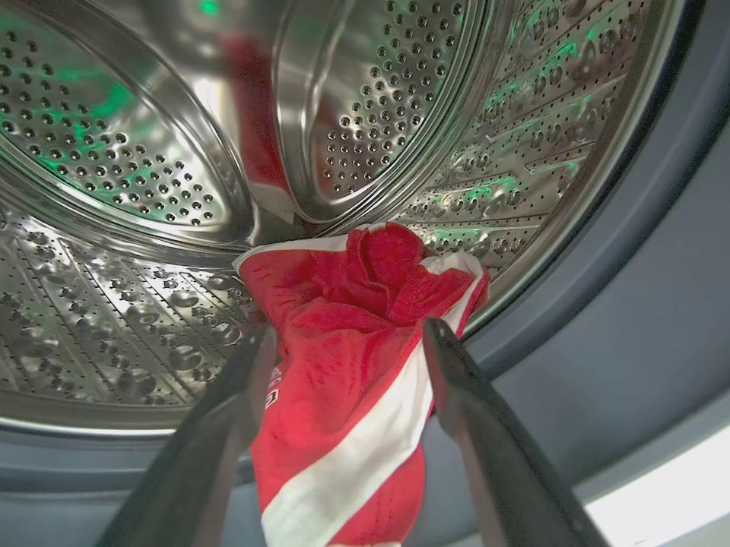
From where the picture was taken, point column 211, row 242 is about 16 inches away.
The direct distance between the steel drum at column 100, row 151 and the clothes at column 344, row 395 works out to 14 inches.
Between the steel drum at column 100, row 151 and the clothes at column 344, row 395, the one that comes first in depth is the clothes.
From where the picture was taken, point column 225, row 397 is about 3 inches away.
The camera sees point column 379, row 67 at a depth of 14 inches.
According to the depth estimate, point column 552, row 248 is 6 inches from the camera.
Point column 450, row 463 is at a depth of 6 inches.
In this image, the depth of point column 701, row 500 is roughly 6 inches.
